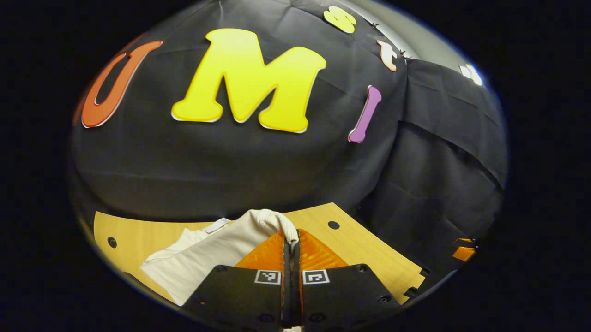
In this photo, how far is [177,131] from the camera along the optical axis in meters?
0.254

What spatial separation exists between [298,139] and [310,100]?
14.0 centimetres

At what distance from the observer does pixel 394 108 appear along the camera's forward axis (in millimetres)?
610

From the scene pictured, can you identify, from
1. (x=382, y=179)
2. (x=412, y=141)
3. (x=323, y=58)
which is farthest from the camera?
(x=382, y=179)

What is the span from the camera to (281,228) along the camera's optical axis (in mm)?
135

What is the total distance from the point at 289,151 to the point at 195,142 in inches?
10.59

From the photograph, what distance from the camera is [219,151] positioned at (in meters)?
0.332

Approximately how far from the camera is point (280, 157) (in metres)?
0.440

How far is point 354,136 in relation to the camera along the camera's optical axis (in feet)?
1.803

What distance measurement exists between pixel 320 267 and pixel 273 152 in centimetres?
37.4

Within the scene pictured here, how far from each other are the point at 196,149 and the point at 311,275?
36.5cm

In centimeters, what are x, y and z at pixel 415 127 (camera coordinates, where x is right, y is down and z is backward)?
(68.8, -27.1, -59.7)

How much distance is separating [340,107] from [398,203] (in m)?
0.702

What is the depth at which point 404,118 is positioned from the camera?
64.2 centimetres

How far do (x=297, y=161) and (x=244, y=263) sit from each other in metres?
0.419

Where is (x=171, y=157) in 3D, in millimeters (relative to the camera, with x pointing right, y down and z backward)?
(-303, -35, -271)

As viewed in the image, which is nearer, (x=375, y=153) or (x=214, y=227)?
(x=214, y=227)

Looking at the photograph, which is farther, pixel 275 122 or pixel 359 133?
pixel 359 133

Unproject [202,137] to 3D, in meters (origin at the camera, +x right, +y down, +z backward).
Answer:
(-0.218, -0.087, -0.294)

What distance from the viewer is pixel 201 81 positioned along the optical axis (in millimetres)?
223

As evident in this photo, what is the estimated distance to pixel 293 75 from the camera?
1.055 ft

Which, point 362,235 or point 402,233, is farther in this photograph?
point 402,233

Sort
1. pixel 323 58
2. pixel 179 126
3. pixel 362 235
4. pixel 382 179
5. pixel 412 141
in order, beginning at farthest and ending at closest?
pixel 382 179
pixel 412 141
pixel 362 235
pixel 323 58
pixel 179 126
